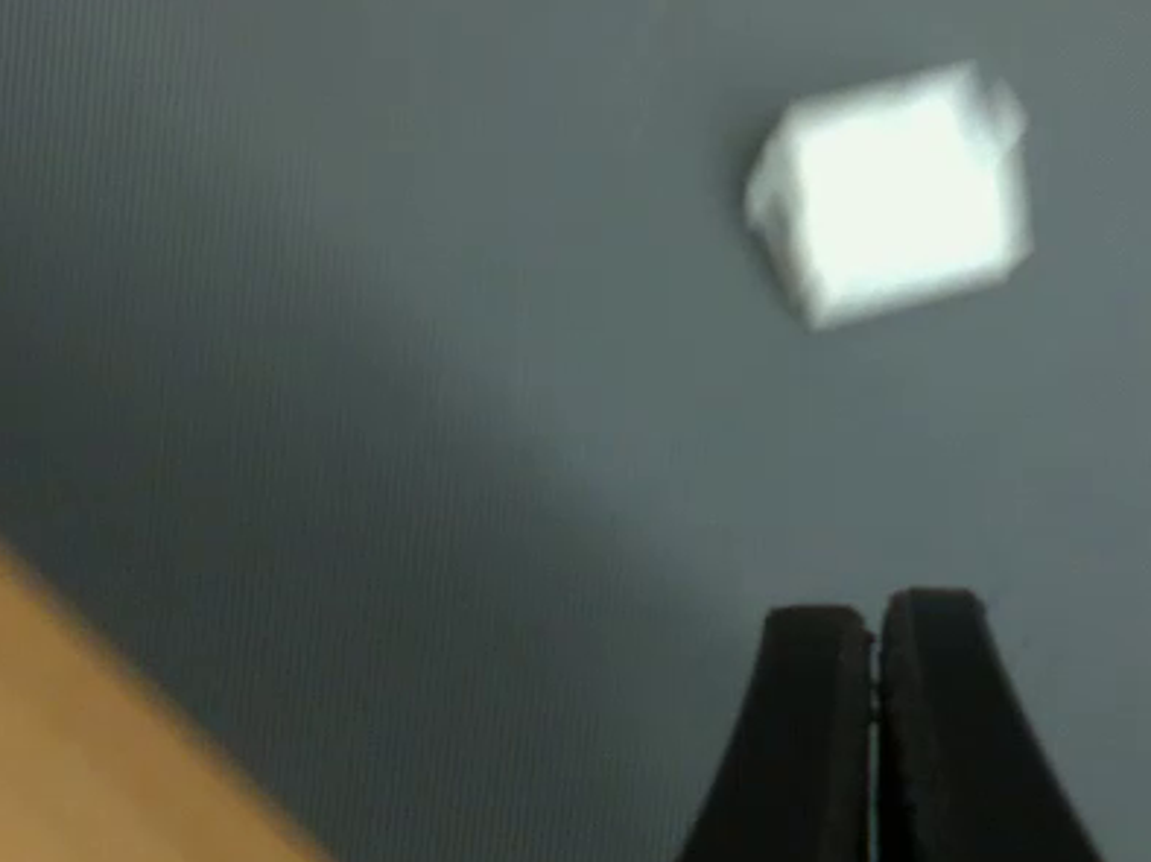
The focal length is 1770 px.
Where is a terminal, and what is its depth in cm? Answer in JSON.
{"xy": [892, 194], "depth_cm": 20.9}
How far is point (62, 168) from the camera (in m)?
0.213
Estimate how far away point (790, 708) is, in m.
0.149
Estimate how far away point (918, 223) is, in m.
0.209
